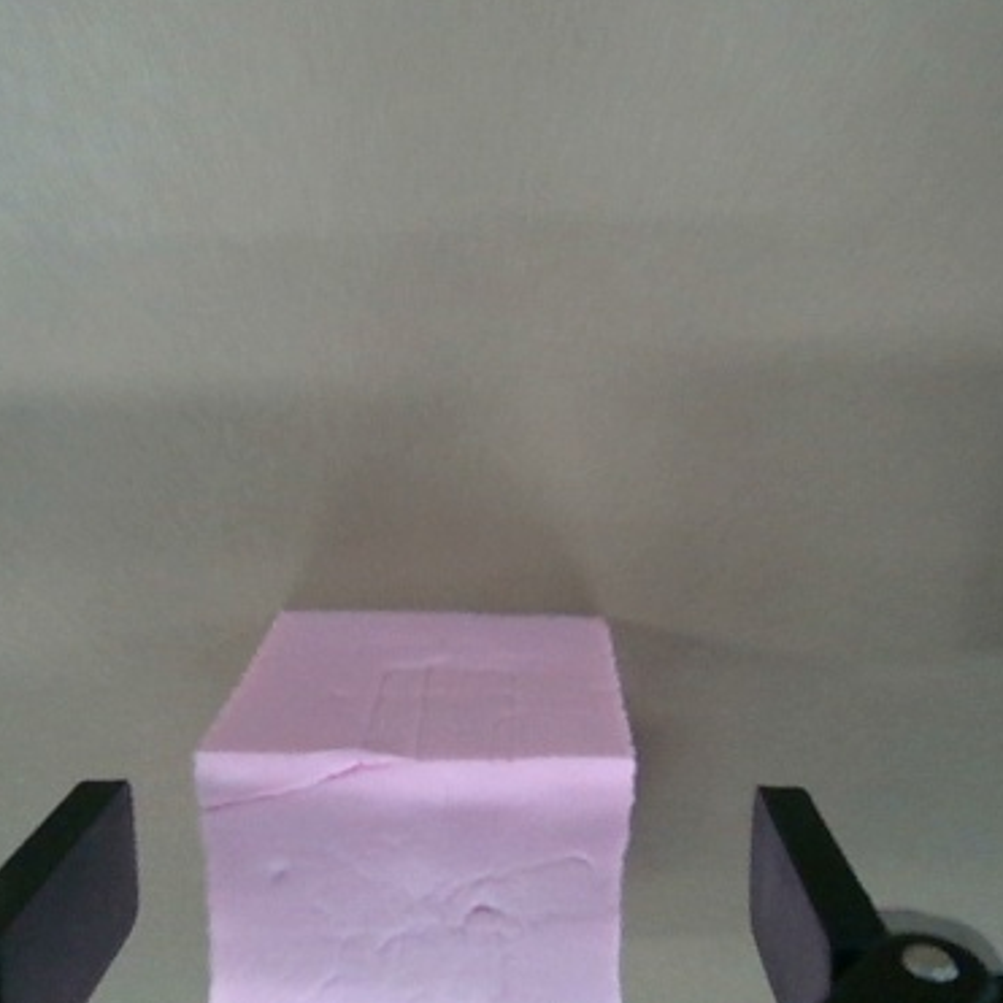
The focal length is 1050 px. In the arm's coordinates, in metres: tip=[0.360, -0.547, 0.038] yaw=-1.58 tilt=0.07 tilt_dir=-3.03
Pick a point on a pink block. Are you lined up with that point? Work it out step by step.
Pink block: pixel (420, 861)
Going straight down, the gripper lands at: (442, 845)
Error right in the picture ≈ -0.002 m
Error up in the picture ≈ 0.009 m
Picture right, in the arm's axes = (cos(yaw), sin(yaw)) = (cos(-1.58), sin(-1.58)) = (-0.009, -1.000)
Picture up, in the arm's axes = (-sin(yaw), cos(yaw)) = (1.000, -0.009)
Move = error right × picture right + error up × picture up = -0.002 × (-0.009, -1.000) + 0.009 × (1.000, -0.009) = (0.009, 0.002) m
New position = tip + move = (0.360, -0.547) + (0.009, 0.002) = (0.369, -0.545) m
Length of the move = √(0.009² + 0.002²) = 0.009 m
Lined up (within 0.02 m)? 0.009 < 0.02, so yes
